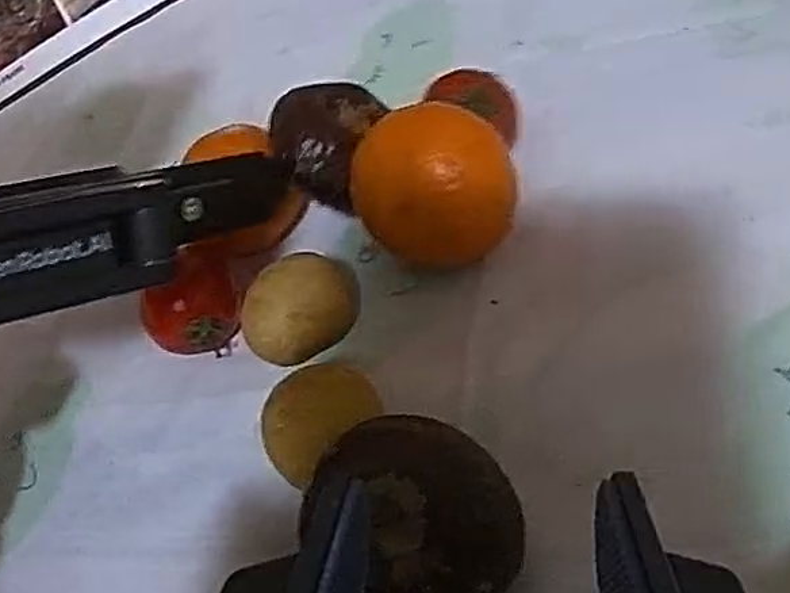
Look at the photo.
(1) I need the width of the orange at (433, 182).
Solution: 3.8 centimeters, roughly.
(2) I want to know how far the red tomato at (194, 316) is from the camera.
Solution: 20.5 centimeters.
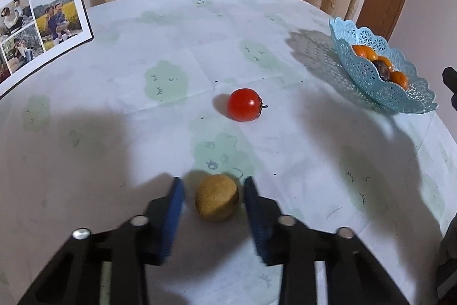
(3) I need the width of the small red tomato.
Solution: 2.9 centimeters, roughly.
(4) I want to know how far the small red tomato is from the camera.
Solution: 15.5 centimeters.
